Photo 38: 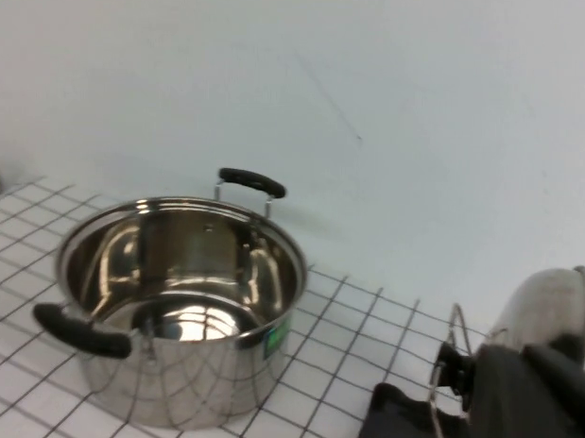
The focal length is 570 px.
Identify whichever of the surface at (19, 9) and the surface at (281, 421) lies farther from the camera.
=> the surface at (19, 9)
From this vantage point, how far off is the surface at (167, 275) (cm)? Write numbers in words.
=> sixty-five centimetres
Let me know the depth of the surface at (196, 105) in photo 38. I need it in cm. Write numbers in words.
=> seventy-two centimetres
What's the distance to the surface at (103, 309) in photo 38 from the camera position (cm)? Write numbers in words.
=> fifty-nine centimetres
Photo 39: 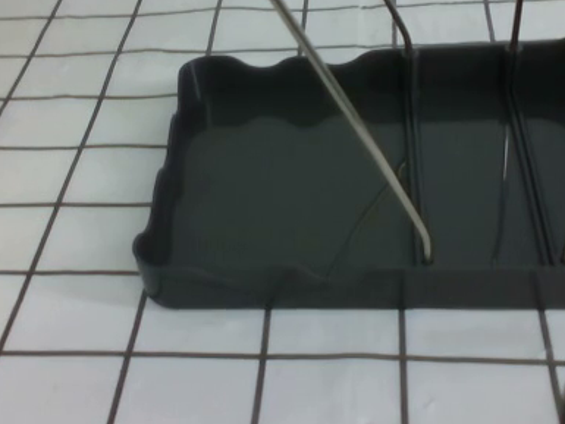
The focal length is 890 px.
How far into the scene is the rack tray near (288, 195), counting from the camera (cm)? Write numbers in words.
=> thirty-eight centimetres
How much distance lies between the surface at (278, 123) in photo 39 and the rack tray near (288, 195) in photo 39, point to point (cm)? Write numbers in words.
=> five centimetres
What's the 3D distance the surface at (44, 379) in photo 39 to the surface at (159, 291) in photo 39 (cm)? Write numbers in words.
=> five centimetres
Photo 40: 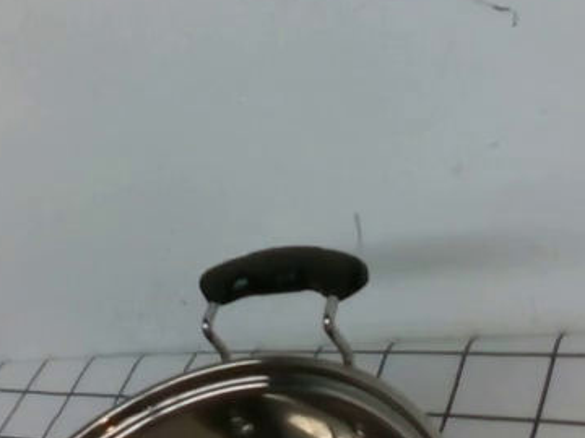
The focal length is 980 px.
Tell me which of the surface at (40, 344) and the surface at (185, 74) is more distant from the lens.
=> the surface at (40, 344)
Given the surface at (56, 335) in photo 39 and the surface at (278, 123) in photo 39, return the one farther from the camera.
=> the surface at (278, 123) in photo 39
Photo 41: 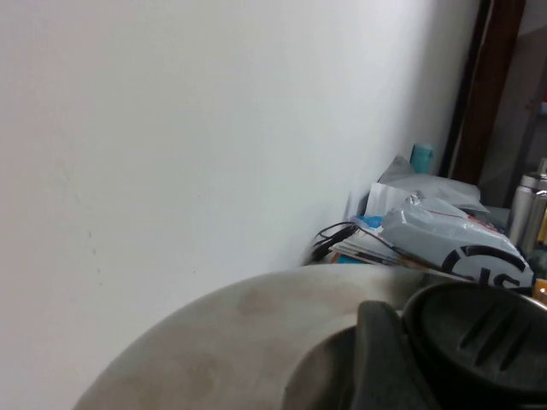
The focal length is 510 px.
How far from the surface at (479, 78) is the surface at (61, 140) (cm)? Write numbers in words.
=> one hundred thirty-five centimetres
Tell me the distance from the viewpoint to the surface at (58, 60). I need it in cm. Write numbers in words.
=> thirty-seven centimetres
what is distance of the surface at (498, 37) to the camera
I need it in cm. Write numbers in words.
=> one hundred forty-three centimetres
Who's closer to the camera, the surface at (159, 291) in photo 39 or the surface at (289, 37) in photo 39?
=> the surface at (159, 291) in photo 39
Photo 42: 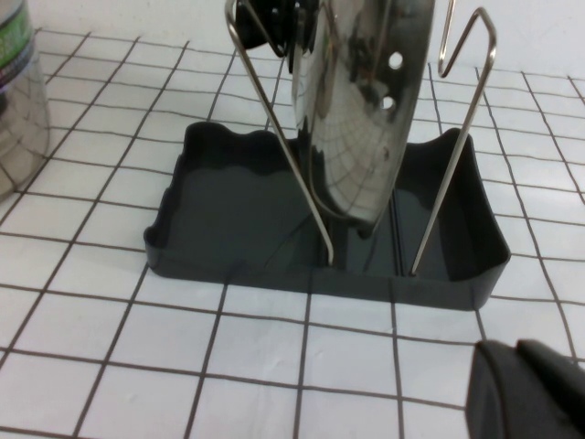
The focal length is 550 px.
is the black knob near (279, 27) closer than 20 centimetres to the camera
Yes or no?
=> no
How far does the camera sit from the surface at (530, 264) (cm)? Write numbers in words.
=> thirty-six centimetres
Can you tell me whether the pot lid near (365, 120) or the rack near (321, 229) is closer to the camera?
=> the pot lid
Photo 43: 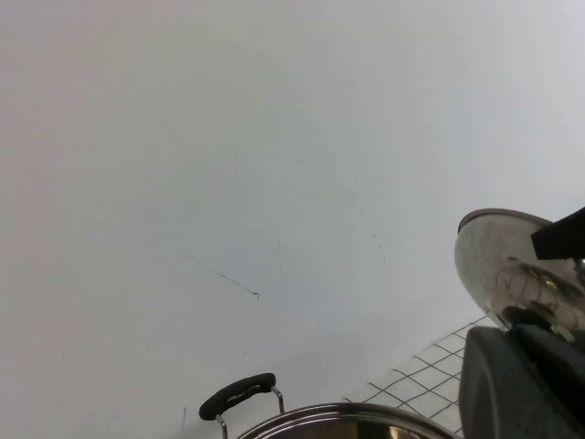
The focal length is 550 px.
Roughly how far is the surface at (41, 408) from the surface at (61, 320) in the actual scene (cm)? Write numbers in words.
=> nine centimetres
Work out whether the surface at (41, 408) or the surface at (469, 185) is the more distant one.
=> the surface at (469, 185)
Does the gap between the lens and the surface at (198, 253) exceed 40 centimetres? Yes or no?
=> yes
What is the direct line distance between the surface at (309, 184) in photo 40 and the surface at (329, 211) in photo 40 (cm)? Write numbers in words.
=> two centimetres
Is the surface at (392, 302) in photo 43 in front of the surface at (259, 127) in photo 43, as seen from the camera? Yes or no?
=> no
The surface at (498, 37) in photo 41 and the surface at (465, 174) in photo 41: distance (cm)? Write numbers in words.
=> thirty-nine centimetres
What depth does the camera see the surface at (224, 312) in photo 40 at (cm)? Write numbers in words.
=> fifty-eight centimetres
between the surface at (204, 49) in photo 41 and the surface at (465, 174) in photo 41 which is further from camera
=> the surface at (465, 174) in photo 41
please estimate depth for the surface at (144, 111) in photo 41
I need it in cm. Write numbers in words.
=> forty-five centimetres
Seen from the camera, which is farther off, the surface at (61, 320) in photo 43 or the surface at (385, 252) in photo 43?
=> the surface at (385, 252) in photo 43
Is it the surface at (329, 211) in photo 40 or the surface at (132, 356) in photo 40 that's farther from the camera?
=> the surface at (132, 356) in photo 40
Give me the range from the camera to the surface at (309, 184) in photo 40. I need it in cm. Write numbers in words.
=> fifty centimetres
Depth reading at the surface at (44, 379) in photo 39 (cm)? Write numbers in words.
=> thirty-two centimetres
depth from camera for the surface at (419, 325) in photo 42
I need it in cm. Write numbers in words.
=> thirty-two centimetres
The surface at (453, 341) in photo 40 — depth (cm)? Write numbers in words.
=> fifty-five centimetres
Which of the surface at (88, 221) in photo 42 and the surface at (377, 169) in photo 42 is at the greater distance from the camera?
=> the surface at (88, 221) in photo 42
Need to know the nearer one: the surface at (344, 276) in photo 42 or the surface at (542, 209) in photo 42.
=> the surface at (344, 276) in photo 42
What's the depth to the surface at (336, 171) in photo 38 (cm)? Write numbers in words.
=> sixty-nine centimetres
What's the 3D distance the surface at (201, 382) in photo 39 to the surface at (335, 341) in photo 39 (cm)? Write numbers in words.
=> five centimetres
